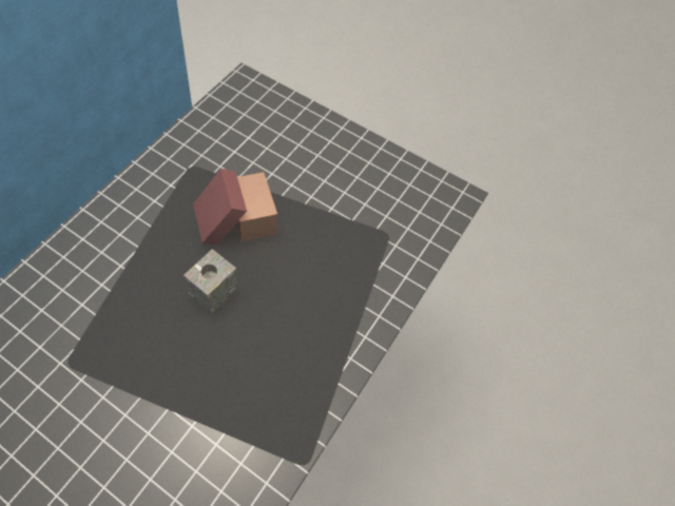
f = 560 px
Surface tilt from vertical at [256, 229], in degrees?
0

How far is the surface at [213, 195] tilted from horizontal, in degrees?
56

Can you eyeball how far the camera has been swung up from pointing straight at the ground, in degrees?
31

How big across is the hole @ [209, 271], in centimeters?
3

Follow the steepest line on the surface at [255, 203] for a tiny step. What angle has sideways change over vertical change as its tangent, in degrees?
90

